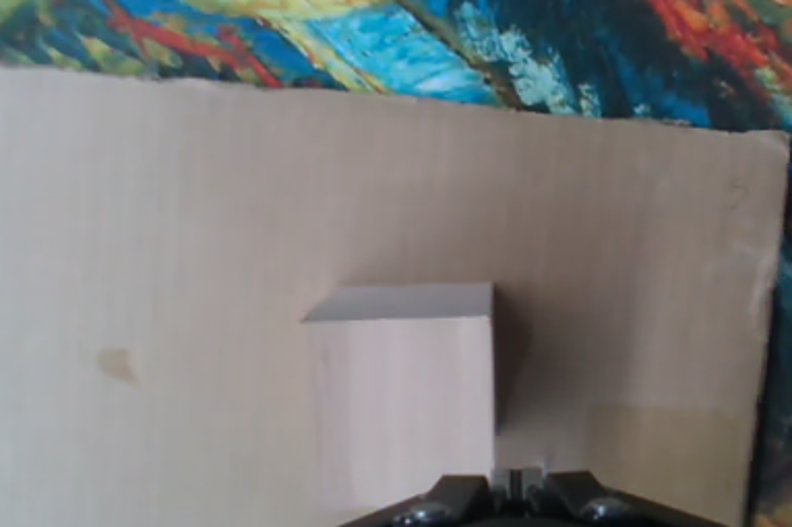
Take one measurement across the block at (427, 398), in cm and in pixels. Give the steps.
True size: about 5.7 cm
Opposite edges: (309, 402), (493, 397)
Size in the image = sqrt((493 - 309)^2 + (402 - 397)^2) = 184 px
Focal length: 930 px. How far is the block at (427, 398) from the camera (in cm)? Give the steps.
Depth = focal length * true size / size in the image = 930 * 5.7 / 184 = 28.8 cm
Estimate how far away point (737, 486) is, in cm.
36.3
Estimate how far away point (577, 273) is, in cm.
34.7
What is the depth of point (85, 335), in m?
0.34
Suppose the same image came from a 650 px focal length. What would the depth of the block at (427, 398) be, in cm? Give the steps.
Depth = focal length * true size / size in the image = 650 * 5.7 / 184 = 20.1 cm
